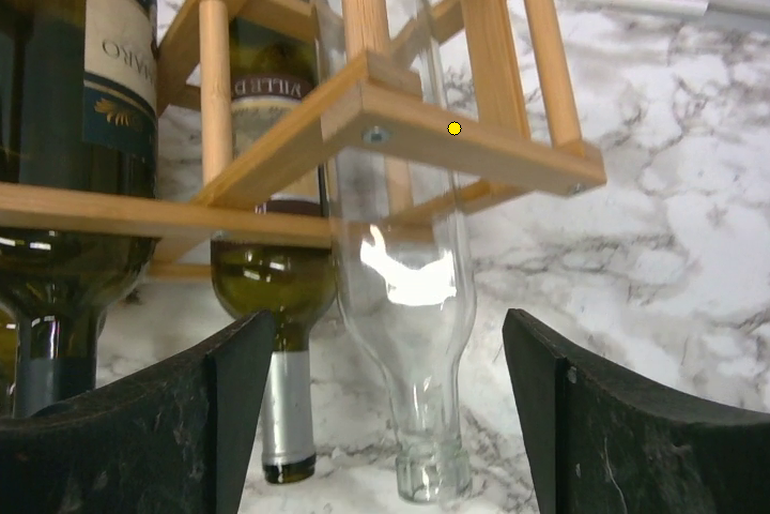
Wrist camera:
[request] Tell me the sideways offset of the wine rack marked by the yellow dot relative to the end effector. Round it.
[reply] The left-right offset of the wine rack marked by the yellow dot with respect to the end effector is 2 cm to the right.
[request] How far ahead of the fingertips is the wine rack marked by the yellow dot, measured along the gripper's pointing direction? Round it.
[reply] The forward offset of the wine rack marked by the yellow dot from the gripper's fingertips along the tool axis is 3 cm.
